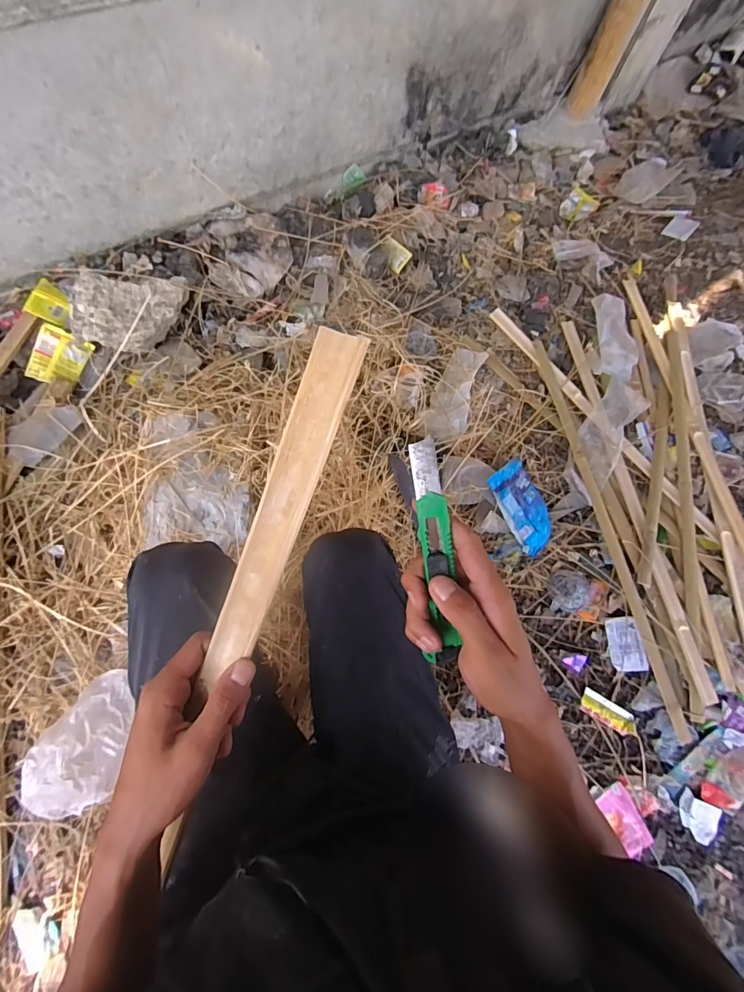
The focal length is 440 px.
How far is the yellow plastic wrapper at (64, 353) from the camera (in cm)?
95.6
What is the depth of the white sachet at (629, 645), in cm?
91.2
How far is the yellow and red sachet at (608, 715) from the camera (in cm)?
86.9
